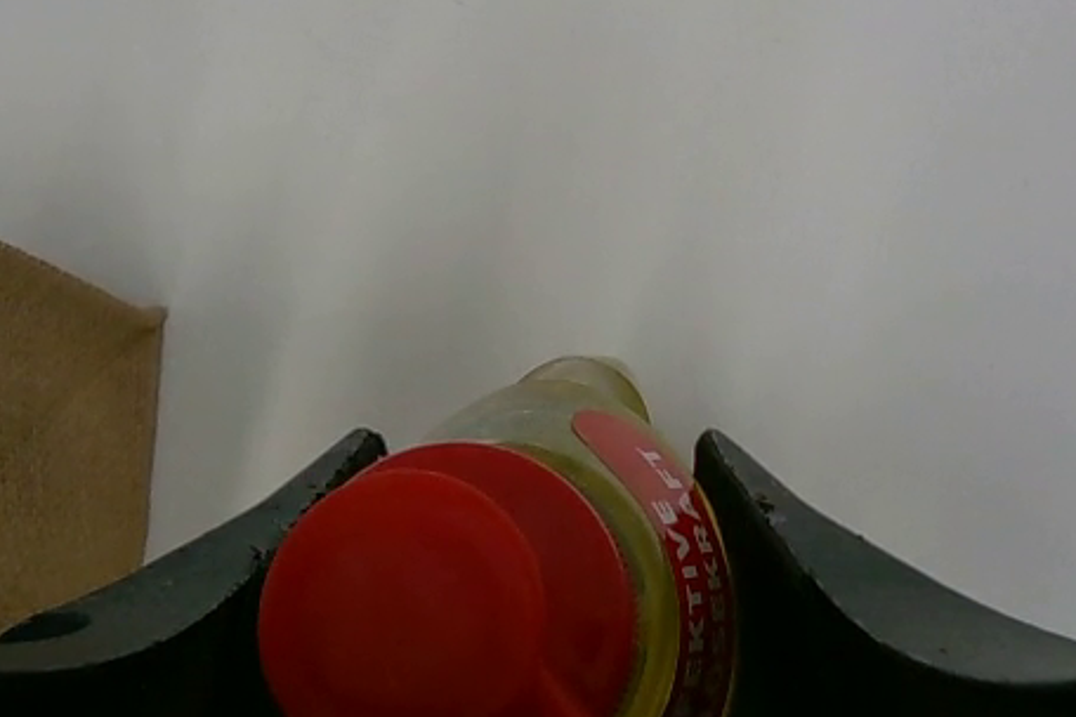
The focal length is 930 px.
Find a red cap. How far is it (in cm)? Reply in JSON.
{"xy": [444, 649], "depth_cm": 7.3}
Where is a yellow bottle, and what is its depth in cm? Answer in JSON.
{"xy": [496, 626], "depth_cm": 7.3}
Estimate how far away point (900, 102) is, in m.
0.294
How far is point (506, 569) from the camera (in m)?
0.073
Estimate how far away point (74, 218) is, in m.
0.308
